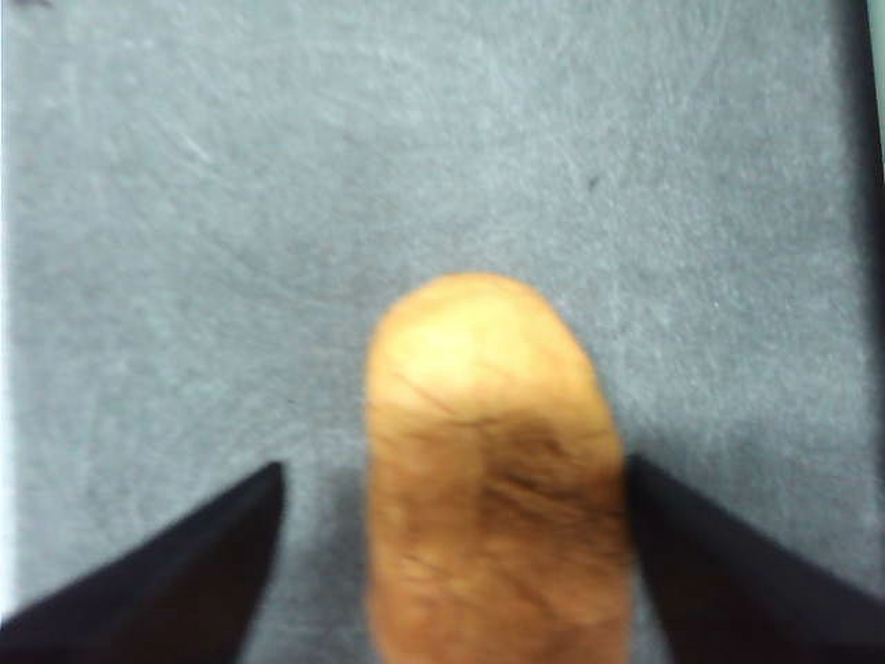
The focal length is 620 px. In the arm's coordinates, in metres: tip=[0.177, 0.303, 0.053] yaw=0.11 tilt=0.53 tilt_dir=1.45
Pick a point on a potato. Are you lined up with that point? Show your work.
Potato: at (490, 471)
Spot straight below the gripper: (458, 479)
Offset right in the image ≈ 0.004 m
Offset up in the image ≈ 0.003 m
Image right, in the arm's axes = (cos(yaw), sin(yaw)) = (cos(0.11), sin(0.11)) = (0.994, 0.110)
Image up, in the arm's axes = (-sin(yaw), cos(yaw)) = (-0.110, 0.994)
Move = offset right × image right + offset up × image up = 0.004 × (0.994, 0.110) + 0.003 × (-0.110, 0.994) = (0.004, 0.003) m
New position = tip + move = (0.177, 0.303) + (0.004, 0.003) = (0.181, 0.306) m
Distance to move = √(0.004² + 0.003²) = 0.005 m
Lined up (within 0.02 m)? 0.005 < 0.02, so yes
